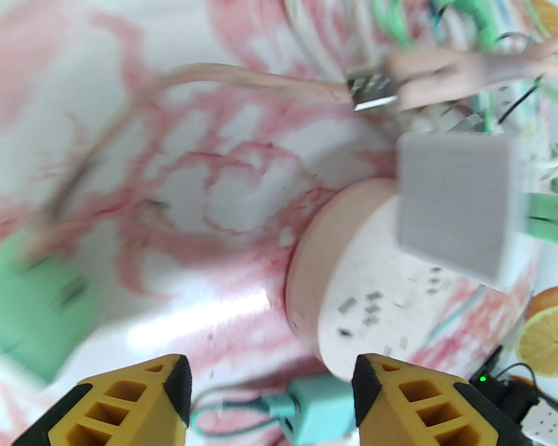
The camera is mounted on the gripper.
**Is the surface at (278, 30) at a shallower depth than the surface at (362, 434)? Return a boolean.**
False

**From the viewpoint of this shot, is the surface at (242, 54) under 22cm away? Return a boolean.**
True

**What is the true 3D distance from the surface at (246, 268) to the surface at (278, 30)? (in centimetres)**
Around 9.9cm.

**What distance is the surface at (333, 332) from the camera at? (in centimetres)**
Around 10.8cm.

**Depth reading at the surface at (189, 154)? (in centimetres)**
Around 9.9cm.

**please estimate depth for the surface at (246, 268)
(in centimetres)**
Around 11.9cm.

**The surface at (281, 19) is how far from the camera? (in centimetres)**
Around 9.8cm.

